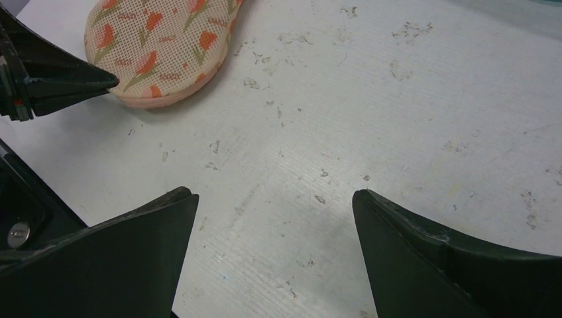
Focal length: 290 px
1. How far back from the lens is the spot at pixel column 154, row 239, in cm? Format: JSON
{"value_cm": 10.1}
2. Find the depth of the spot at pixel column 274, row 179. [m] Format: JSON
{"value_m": 0.273}
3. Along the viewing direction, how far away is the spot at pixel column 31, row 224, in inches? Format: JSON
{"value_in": 12.6}
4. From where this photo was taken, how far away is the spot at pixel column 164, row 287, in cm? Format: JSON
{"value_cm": 11.1}
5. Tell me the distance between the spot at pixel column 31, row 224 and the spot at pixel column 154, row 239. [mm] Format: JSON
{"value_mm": 325}
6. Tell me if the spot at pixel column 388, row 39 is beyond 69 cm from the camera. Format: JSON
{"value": false}
